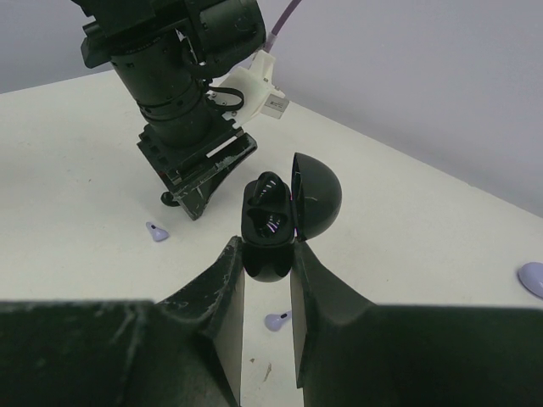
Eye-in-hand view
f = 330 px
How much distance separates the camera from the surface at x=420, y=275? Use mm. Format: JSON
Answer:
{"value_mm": 384}
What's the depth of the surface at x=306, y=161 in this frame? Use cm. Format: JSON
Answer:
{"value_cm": 13.4}
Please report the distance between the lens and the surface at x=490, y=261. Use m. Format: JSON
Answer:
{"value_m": 0.420}
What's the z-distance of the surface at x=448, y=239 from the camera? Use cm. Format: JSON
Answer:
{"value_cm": 44.0}
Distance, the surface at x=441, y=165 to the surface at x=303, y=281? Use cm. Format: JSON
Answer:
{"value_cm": 57.9}
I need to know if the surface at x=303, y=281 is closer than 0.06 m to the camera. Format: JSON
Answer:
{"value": false}
